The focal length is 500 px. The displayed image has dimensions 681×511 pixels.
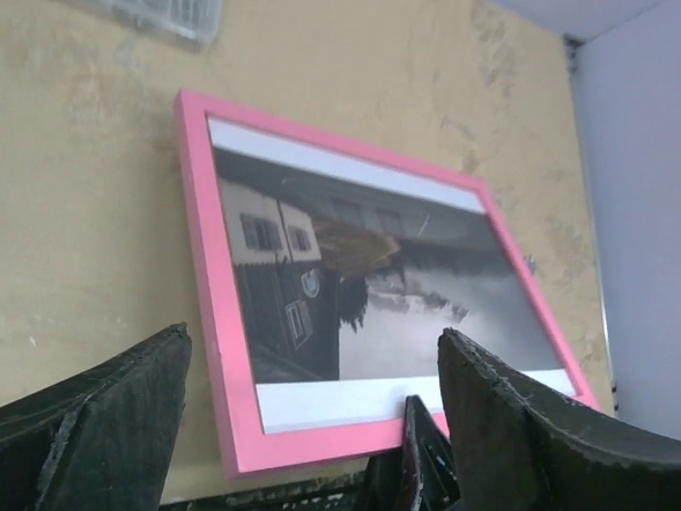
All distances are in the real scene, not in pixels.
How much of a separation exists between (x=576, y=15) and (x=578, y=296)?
1.669 ft

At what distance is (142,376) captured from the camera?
10.8 cm

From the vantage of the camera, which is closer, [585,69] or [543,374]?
[543,374]

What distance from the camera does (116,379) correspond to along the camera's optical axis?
0.318ft

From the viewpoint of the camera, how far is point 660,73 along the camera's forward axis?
2.786ft

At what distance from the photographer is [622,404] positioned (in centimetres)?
84.8

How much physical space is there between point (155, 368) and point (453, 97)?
0.707 metres

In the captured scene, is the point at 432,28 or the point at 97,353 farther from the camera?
the point at 432,28

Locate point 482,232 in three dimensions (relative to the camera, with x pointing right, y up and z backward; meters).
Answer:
(0.184, 0.029, -0.645)

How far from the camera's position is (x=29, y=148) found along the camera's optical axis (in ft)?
1.412

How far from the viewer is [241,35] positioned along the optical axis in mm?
565

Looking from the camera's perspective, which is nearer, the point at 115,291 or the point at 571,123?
the point at 115,291

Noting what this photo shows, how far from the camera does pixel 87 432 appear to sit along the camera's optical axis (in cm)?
8.4

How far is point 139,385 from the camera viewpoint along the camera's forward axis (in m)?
0.106

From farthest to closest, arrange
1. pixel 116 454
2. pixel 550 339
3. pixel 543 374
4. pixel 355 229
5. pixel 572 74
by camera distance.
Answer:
pixel 572 74 → pixel 550 339 → pixel 543 374 → pixel 355 229 → pixel 116 454

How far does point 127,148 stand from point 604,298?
82.0cm

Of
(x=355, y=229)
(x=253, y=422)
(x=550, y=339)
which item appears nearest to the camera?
(x=253, y=422)

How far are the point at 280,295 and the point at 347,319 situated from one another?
6.5 cm

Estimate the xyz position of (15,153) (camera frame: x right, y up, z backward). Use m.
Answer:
(-0.280, 0.088, -0.424)

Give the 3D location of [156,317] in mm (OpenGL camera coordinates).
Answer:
(-168, -57, -454)

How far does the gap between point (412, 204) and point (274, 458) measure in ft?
1.188

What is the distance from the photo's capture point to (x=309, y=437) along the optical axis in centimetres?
32.3

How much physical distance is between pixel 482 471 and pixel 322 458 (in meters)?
0.235
